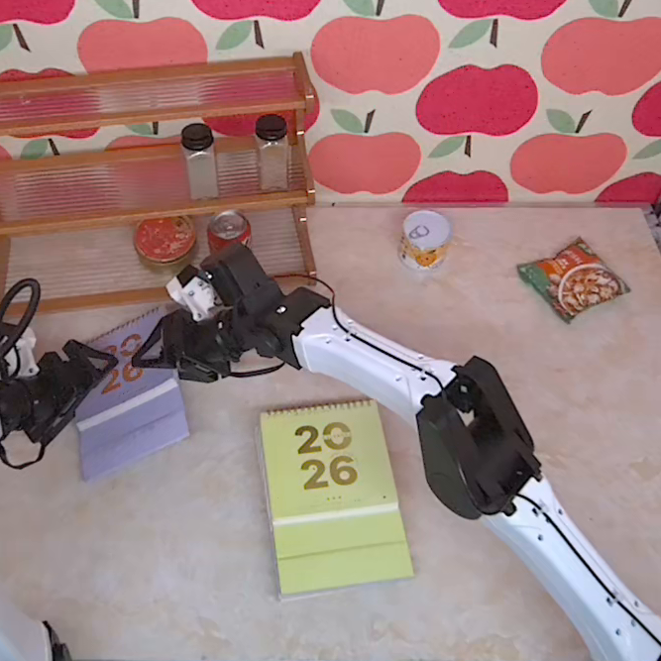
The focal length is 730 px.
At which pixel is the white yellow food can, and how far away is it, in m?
(425, 233), 1.113 m
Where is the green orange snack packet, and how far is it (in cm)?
(571, 281), 109.3 cm
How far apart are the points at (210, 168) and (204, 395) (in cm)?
31.3
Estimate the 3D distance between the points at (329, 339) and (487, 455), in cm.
19.0
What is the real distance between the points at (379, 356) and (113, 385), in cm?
41.1
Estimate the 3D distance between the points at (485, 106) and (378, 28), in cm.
22.4
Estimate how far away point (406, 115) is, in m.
1.144
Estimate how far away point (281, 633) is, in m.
0.811
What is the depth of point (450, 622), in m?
0.814
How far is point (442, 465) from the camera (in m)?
0.648
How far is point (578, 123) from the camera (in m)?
1.149
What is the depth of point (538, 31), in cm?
103.3
